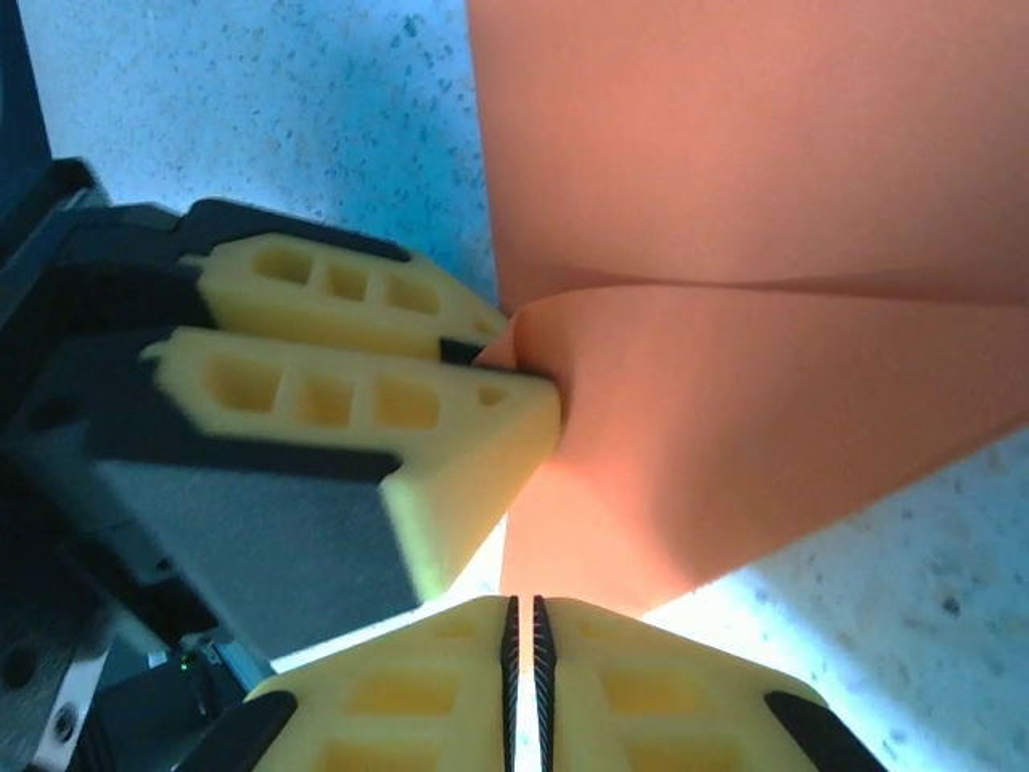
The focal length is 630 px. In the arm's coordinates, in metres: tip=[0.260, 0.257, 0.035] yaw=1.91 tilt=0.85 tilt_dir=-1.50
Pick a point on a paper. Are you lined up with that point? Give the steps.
Paper: pixel (754, 242)
Where the gripper would land, going straight down: (646, 557)
Error right in the picture ≈ 0.016 m
Error up in the picture ≈ 0.055 m
Picture right, in the arm's axes = (cos(yaw), sin(yaw)) = (cos(1.91), sin(1.91)) = (-0.333, 0.943)
Picture up, in the arm's axes = (-sin(yaw), cos(yaw)) = (-0.943, -0.333)
Move = error right · picture right + error up · picture up = 0.016 · (-0.333, 0.943) + 0.055 · (-0.943, -0.333) = (-0.057, -0.003) m
New position = tip + move = (0.260, 0.257) + (-0.057, -0.003) = (0.203, 0.254) m
Length of the move = √((-0.057)² + (-0.003)²) = 0.057 m
Lined up (within 0.02 m)? 0.057 ≥ 0.02, so no
